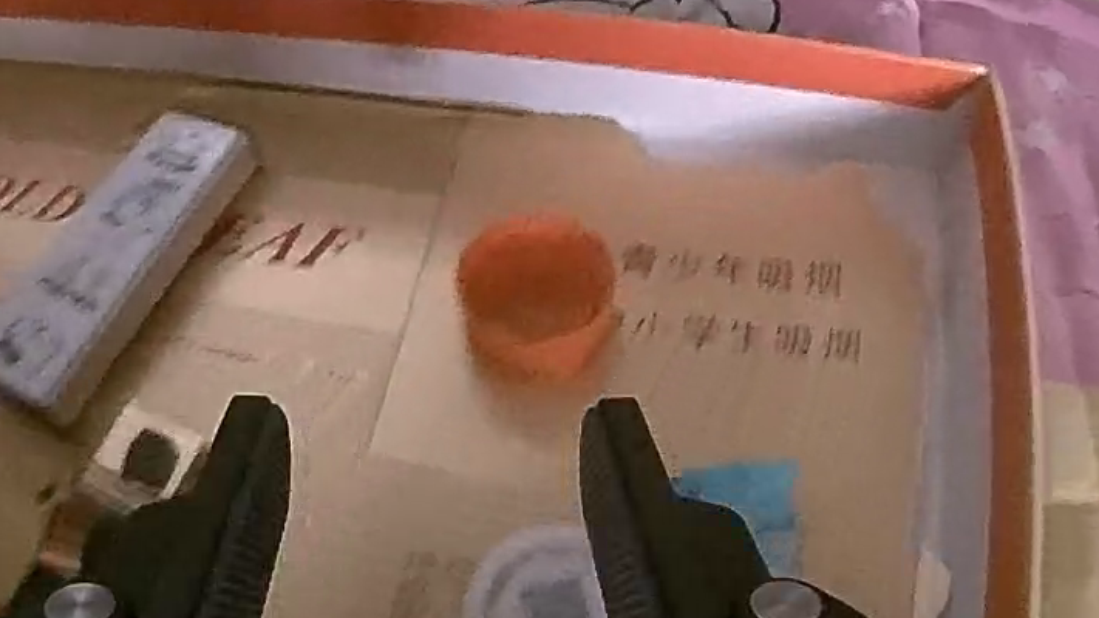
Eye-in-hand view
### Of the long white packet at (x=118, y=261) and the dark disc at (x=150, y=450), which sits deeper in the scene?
The long white packet

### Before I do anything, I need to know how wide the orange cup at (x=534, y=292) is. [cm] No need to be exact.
Approx. 3 cm

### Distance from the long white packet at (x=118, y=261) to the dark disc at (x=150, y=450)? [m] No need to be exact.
Approx. 0.05 m

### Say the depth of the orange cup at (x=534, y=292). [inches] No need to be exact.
Approx. 7 in

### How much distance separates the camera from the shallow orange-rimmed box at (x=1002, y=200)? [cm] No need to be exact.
Approx. 16 cm

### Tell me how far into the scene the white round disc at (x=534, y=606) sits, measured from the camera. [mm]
Approx. 137 mm

